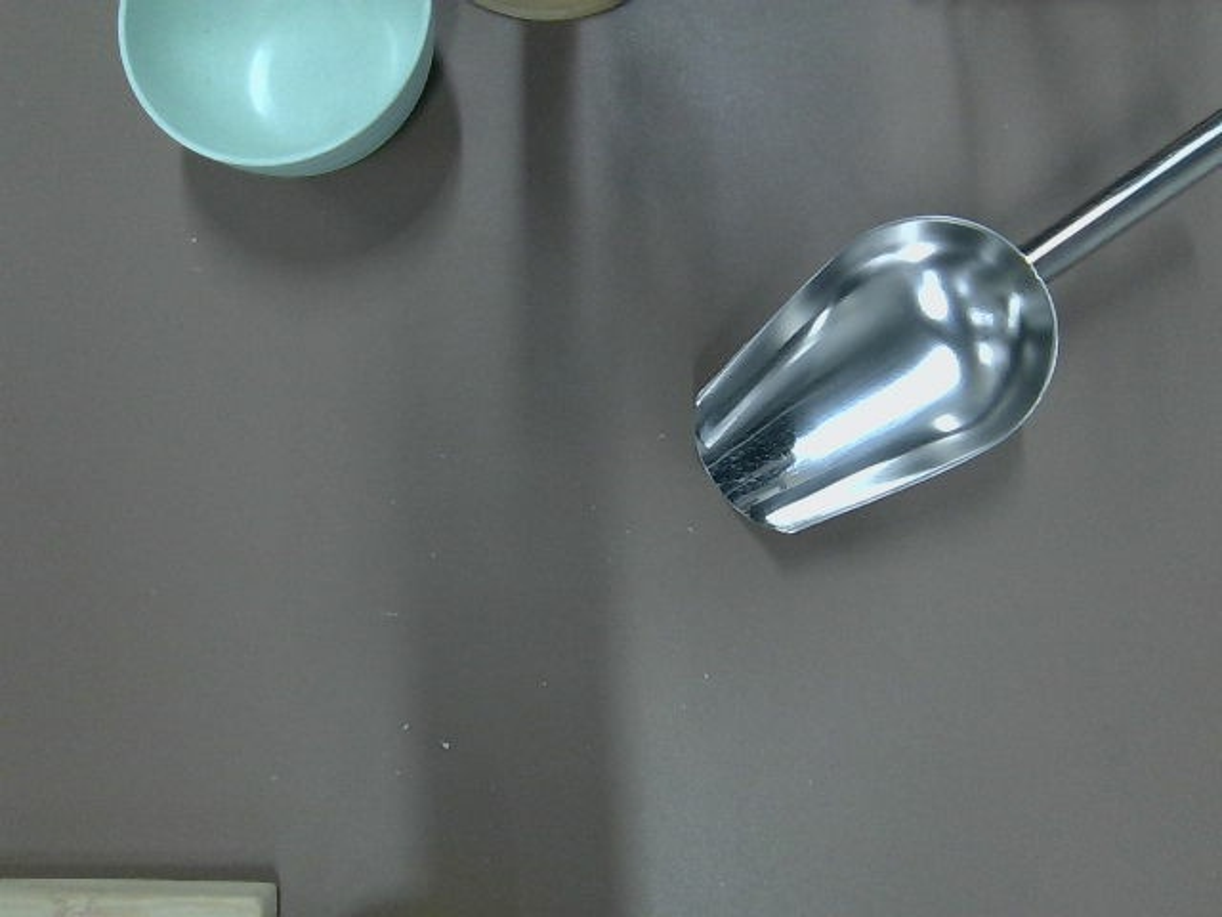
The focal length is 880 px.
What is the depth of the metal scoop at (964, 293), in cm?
34.2
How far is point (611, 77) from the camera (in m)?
0.404
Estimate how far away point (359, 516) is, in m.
0.396
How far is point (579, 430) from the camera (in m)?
0.391
